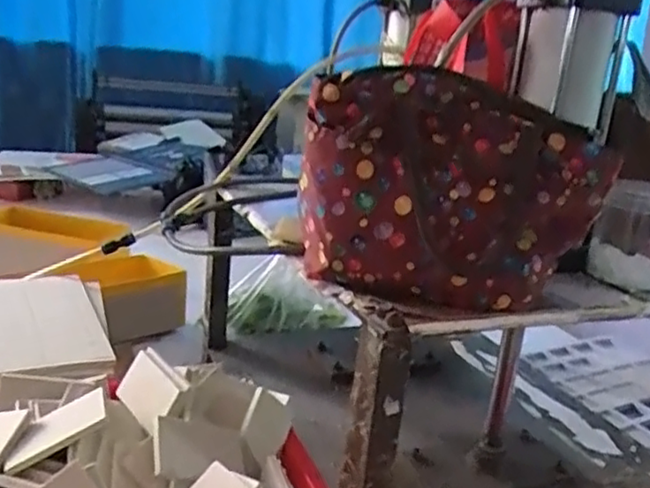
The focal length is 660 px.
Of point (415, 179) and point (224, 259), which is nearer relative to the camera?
point (415, 179)

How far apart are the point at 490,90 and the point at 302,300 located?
0.659 metres

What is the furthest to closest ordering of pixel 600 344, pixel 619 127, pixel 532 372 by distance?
pixel 600 344
pixel 532 372
pixel 619 127

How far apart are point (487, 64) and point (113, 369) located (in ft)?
1.670

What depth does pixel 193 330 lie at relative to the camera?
4.212 ft

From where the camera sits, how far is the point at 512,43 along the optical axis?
2.250 ft

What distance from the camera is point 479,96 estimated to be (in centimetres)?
59.8

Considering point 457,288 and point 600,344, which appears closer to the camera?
point 457,288

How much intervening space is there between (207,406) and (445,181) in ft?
1.024

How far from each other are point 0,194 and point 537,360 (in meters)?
1.627

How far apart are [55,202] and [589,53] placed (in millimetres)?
1752

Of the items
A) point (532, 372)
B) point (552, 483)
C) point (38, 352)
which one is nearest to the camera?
point (552, 483)

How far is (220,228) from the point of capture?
39.14 inches

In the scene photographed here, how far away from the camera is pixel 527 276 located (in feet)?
1.939

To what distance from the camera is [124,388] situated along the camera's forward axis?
66.8cm

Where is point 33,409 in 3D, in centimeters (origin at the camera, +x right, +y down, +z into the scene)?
(-26.4, 15.0, 60.0)

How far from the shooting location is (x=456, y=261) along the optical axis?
22.66 inches

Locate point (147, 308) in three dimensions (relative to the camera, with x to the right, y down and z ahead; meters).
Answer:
(-0.327, 0.120, 1.226)

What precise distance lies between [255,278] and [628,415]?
26.08 inches

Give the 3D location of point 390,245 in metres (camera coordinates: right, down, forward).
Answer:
(0.058, 0.001, 0.583)

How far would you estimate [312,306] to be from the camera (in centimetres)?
120.8

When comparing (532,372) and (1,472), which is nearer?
(1,472)

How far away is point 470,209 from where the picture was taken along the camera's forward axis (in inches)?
22.38
